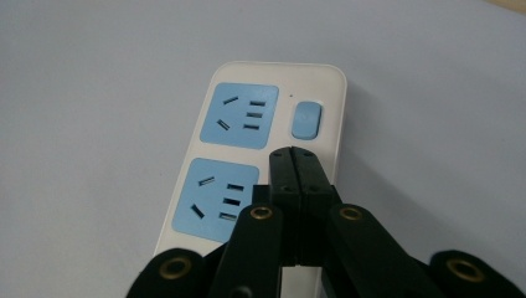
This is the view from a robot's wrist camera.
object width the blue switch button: 1 cm
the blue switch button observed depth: 12 cm
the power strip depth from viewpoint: 12 cm
